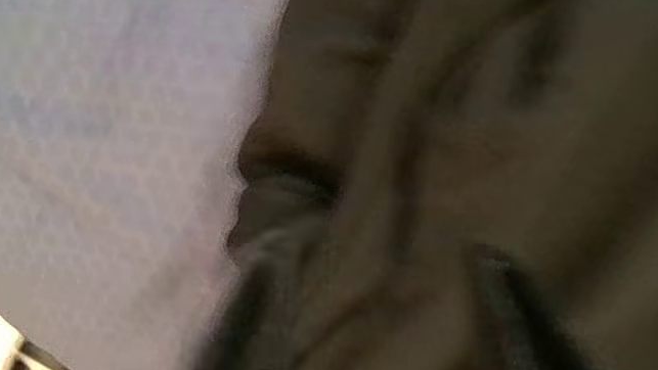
(1) How far is the spot at (165, 200) from where the picture was taken in millimetres?
Solution: 218
(2) Let me know the depth of the spot at (127, 15). [millimetres]
Solution: 207
(3) In this picture, how far from the camera is the spot at (575, 32) in millimetres?
Solution: 174
(4) What distance is the spot at (2, 71) from the camera at in millimetres?
Solution: 221
(5) Distance, the spot at (2, 71) to the spot at (575, 32) in millimetres?
Solution: 176
